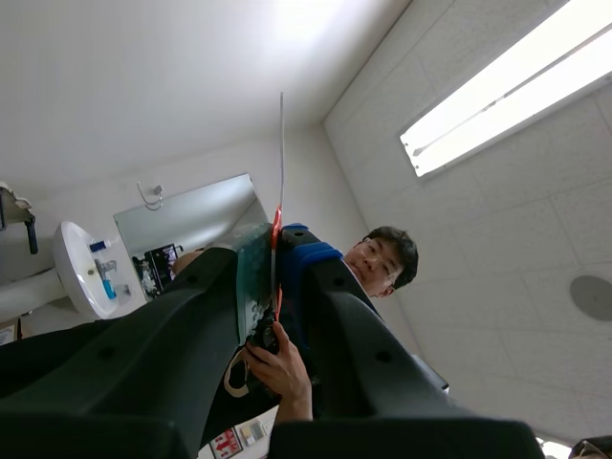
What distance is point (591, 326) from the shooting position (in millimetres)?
1703

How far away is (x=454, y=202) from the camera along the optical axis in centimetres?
208.0

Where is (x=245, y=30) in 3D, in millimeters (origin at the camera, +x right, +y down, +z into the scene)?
(-266, -790, 1485)

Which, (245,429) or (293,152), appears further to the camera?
(293,152)

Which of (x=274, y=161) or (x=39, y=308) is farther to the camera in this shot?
(x=274, y=161)

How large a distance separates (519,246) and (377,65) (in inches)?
48.88

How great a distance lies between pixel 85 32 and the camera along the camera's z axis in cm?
119.9

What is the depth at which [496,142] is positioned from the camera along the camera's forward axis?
1.715m

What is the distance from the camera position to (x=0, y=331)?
5.986 ft

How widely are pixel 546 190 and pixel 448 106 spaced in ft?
2.001

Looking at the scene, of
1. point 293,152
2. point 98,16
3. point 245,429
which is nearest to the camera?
point 98,16

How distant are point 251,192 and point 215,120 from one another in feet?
2.538

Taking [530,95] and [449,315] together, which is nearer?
[530,95]

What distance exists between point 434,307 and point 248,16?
6.949 feet

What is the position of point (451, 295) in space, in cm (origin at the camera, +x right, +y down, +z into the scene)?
(90.4, 43.6, 240.8)

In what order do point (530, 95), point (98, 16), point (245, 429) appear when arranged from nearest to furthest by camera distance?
point (98, 16) < point (530, 95) < point (245, 429)

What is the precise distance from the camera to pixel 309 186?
280.4 cm

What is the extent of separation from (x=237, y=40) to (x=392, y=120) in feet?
3.417

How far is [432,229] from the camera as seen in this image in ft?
7.577

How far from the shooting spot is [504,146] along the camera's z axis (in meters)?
1.701

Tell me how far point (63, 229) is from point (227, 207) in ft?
3.709

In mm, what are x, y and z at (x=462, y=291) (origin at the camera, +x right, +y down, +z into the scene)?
(934, 396, 2313)

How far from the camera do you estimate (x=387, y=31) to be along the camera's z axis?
1921 millimetres
